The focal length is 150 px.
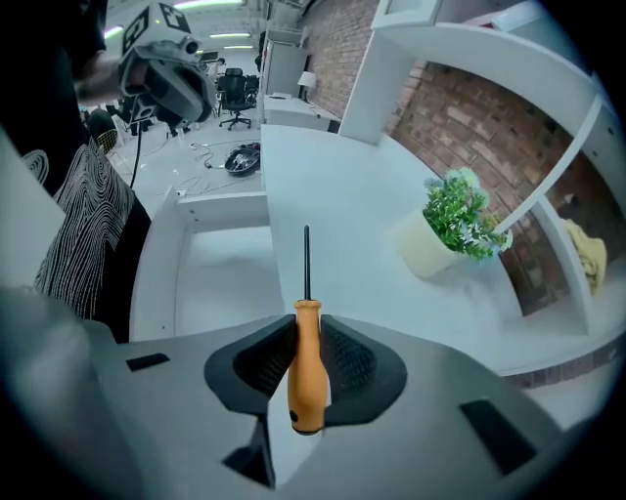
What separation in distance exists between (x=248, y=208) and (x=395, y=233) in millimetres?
347

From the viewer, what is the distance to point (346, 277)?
0.700 feet

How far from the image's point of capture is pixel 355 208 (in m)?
0.305

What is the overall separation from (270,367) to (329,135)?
2.479 ft

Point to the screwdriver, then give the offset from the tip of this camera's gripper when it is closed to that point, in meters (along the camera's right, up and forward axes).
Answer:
(307, 363), offset (0.006, -0.036, -0.013)

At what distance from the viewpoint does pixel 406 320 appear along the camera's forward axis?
0.624 ft

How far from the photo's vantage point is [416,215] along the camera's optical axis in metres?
0.233

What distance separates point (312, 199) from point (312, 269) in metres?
0.151

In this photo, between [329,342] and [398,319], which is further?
[398,319]

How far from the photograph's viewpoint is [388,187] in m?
0.393

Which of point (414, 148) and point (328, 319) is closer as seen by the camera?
point (328, 319)

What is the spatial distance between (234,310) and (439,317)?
390 millimetres

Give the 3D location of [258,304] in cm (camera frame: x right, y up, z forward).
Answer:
(-10.4, -12.0, 28.1)

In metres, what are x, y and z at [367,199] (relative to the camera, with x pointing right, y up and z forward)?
(0.138, 0.110, 0.332)

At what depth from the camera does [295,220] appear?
0.835 ft

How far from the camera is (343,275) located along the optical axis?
215 mm

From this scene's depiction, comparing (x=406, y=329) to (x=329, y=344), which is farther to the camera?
(x=406, y=329)

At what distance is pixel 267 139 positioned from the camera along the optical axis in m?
0.429
